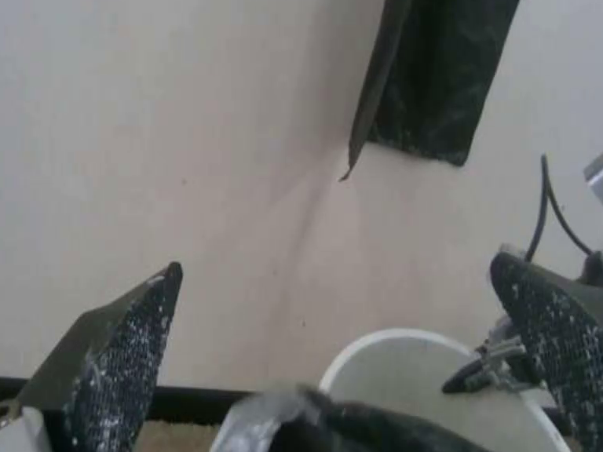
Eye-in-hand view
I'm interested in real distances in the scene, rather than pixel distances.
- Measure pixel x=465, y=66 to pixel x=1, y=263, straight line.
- 613 millimeters
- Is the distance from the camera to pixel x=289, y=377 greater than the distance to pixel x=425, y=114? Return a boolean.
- true
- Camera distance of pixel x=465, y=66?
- 460 millimeters
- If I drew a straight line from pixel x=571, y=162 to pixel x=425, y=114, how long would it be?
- 239 millimeters
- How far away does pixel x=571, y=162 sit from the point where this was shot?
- 536 millimeters
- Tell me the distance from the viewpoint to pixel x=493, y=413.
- 308 millimeters
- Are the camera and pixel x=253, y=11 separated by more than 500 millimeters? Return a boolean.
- false
